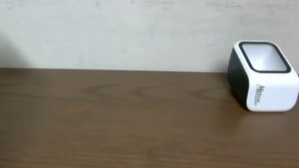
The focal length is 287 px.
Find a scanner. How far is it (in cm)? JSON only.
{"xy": [264, 77], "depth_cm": 43.6}
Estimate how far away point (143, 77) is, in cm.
59.6
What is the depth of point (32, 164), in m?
0.360
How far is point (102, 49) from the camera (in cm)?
57.3
